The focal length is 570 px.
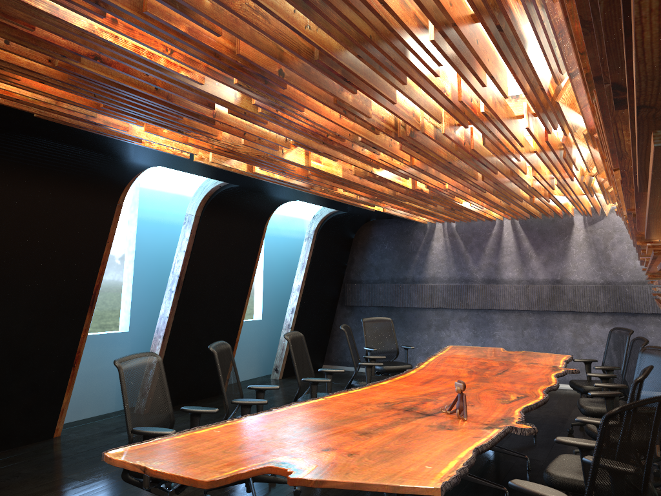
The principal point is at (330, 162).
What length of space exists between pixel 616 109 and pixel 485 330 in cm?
994

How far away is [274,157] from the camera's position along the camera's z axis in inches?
215

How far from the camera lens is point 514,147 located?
195 inches

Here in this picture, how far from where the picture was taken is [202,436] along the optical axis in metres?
3.46

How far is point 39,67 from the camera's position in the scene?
10.6 feet

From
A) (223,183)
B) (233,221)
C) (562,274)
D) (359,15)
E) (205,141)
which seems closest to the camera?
(359,15)

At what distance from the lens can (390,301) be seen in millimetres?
11430

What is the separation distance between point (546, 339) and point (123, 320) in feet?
23.2

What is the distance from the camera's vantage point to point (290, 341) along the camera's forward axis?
597 cm

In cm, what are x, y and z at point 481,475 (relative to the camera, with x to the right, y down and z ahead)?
(141, 290, 527)

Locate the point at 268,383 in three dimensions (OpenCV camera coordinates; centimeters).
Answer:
(-109, 391, 1005)

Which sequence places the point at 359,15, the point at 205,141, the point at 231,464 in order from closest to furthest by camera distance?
1. the point at 359,15
2. the point at 231,464
3. the point at 205,141

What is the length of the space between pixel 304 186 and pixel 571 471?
13.9 feet

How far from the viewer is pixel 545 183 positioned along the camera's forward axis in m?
6.96

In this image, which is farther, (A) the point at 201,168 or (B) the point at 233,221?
(B) the point at 233,221

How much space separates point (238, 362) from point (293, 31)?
8574mm

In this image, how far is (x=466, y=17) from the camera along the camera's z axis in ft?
9.27

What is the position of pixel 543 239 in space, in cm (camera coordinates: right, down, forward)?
(388, 140, 1029)

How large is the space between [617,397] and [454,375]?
1524 mm

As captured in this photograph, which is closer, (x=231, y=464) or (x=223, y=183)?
(x=231, y=464)

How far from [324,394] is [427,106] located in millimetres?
3656

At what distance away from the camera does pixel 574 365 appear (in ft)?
31.8

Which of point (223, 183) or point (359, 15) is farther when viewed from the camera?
point (223, 183)
